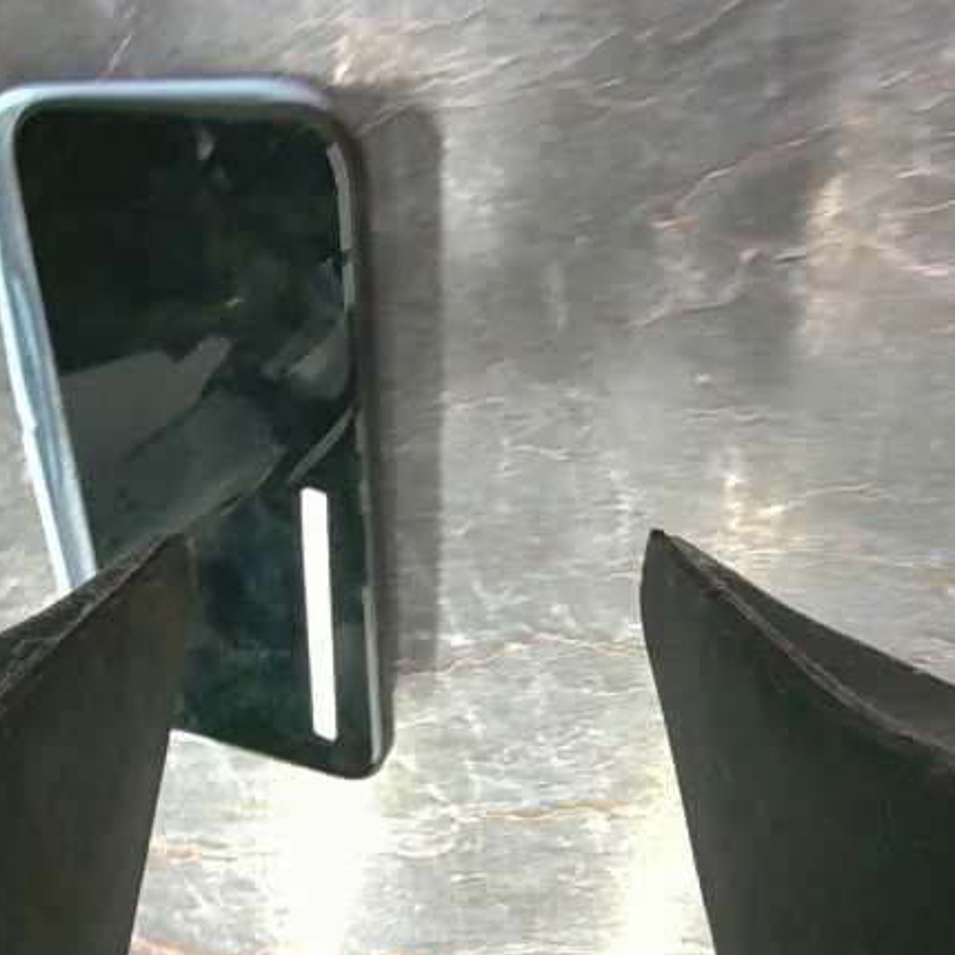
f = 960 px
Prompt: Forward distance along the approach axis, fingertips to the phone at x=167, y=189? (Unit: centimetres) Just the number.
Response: 7.7

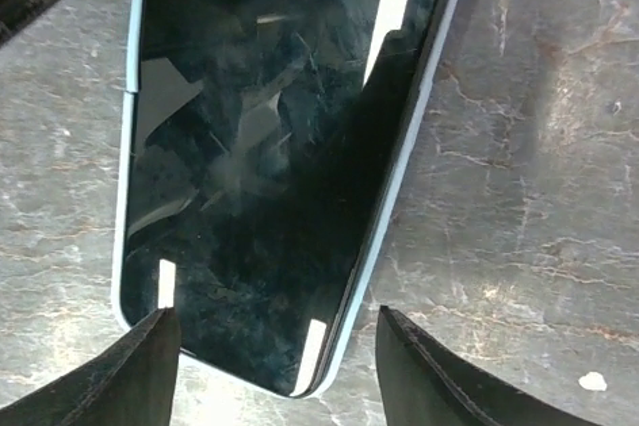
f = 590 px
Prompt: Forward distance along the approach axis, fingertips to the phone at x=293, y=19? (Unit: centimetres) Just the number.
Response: 5.4

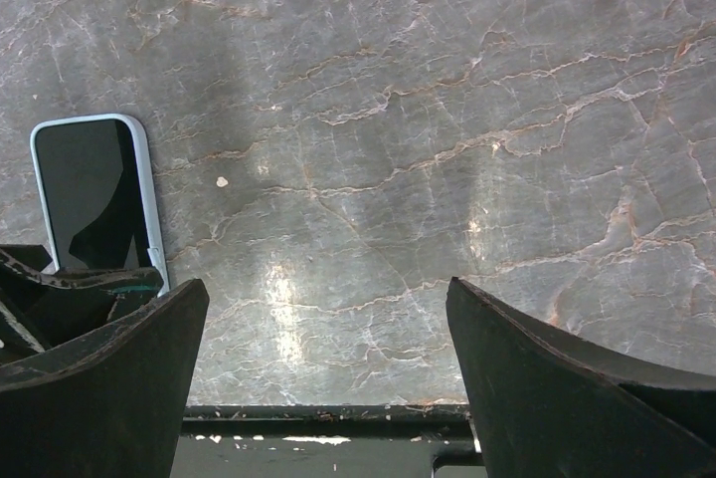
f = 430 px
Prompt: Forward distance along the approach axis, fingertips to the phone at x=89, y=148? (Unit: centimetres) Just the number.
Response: 13.1

